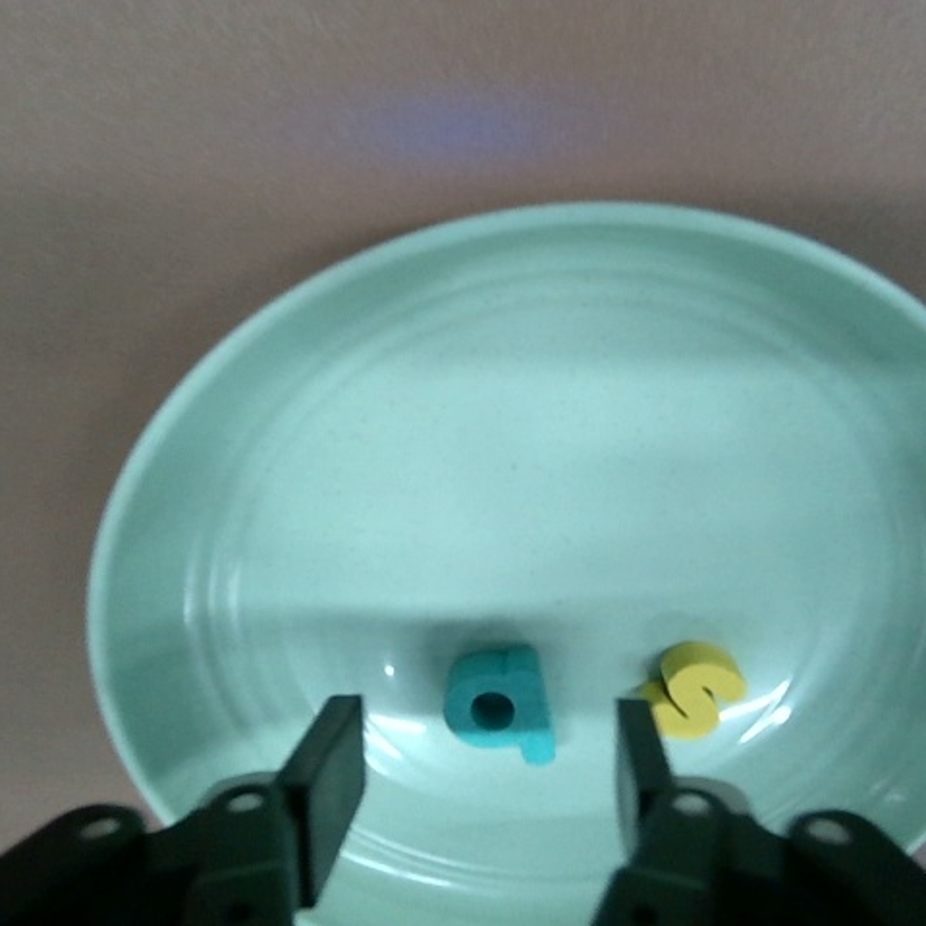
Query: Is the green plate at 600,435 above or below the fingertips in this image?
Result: above
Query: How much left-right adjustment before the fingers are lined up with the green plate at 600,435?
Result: right: 0.02 m
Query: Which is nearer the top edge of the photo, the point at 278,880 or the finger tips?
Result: the finger tips
